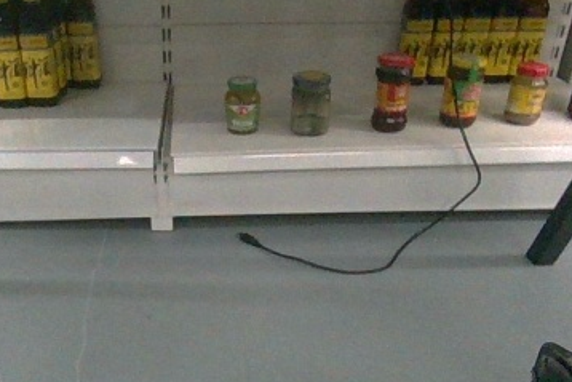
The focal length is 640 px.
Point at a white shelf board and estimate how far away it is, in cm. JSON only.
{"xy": [104, 128], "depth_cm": 120.8}
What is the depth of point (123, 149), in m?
1.13
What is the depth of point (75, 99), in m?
1.35
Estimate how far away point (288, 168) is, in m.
1.14
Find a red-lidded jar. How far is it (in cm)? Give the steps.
Pixel: (395, 66)
Edges: (386, 132), (397, 53)
Size in the image = sqrt((397 - 386)^2 + (132 - 53)^2) = 80 px
Physical size: about 14.3 cm
Depth = focal length * physical size / size in the image = 640 * 14.3 / 80 = 114.4 cm
